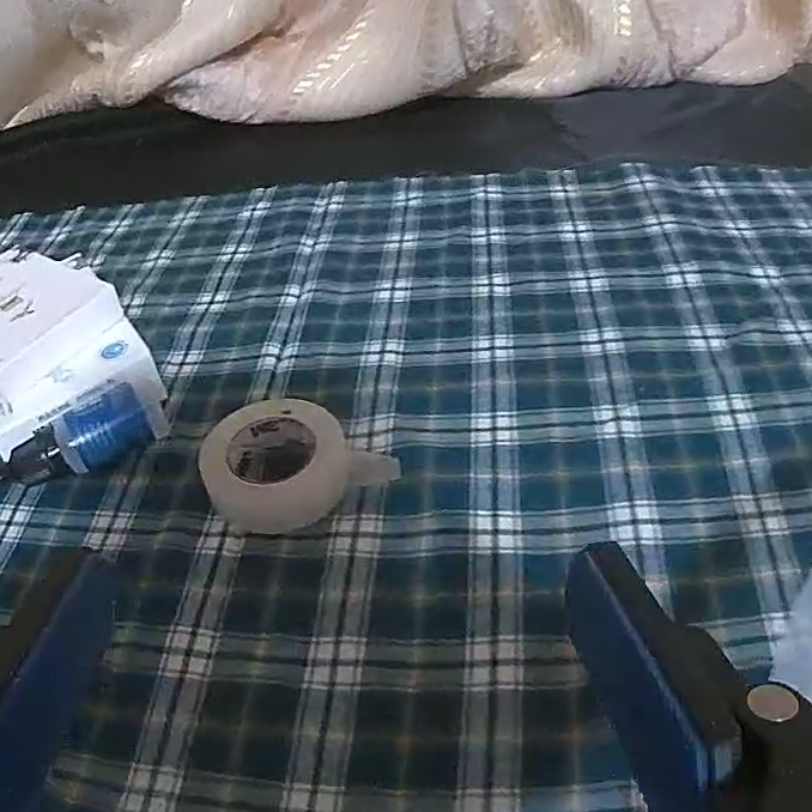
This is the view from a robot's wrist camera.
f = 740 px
If the camera turned toward the white tape roll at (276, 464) and badly overshot, from which edge of the view would the white tape roll leave, right or left?
(a) left
(b) right
(b) right
From which side should air be blown at the white tape roll to move it toward the photo's middle, left or right?
(a) right
(b) left
(b) left
